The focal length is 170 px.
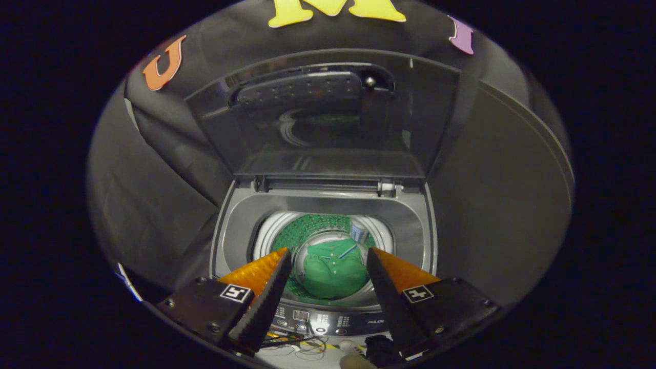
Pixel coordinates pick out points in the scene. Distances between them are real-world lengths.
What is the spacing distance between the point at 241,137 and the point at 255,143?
0.027m

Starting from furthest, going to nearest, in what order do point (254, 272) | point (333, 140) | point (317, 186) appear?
point (317, 186)
point (333, 140)
point (254, 272)

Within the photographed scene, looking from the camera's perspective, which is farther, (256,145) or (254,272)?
(256,145)

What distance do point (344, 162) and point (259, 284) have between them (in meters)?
0.203

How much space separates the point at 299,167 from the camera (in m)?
0.249

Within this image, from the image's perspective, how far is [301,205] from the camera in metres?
0.273

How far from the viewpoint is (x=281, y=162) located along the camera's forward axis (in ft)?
0.792

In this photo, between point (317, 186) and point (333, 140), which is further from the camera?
point (317, 186)

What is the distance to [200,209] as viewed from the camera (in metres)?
0.715

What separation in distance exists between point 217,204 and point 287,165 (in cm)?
91.9

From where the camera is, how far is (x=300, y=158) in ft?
0.768

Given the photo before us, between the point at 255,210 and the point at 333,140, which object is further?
the point at 255,210

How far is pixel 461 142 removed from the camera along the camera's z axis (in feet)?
0.612

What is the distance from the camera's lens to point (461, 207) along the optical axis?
19.7cm

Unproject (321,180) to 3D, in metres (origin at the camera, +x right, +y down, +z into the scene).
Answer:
(-0.018, -0.011, 0.268)

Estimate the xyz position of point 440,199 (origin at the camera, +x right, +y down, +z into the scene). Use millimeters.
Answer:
(194, 27, 251)

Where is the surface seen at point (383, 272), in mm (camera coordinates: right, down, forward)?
(39, 75, 105)

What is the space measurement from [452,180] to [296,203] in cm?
26.8

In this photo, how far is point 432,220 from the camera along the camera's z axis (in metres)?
0.221

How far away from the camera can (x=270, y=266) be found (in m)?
0.110

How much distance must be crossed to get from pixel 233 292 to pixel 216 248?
245 mm

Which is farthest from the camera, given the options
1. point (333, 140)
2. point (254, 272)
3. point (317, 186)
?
point (317, 186)

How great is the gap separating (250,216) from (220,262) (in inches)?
4.94
